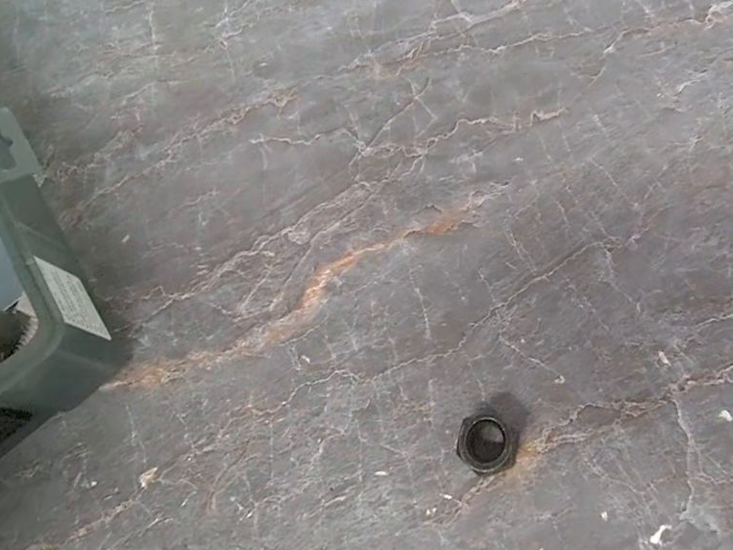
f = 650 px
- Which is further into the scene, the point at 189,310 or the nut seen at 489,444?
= point at 189,310
